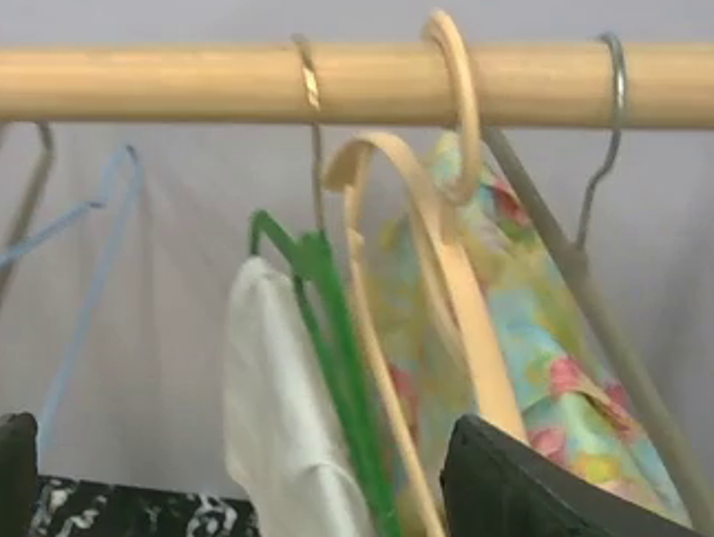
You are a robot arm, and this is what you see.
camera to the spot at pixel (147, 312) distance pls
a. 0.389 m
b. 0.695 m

b

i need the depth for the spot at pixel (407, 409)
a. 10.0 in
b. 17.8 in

b

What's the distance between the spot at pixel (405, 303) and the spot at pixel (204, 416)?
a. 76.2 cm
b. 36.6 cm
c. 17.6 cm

b

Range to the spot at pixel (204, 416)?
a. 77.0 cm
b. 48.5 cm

a

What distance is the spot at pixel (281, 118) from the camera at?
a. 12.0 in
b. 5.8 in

a

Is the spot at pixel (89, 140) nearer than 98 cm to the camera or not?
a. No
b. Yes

b

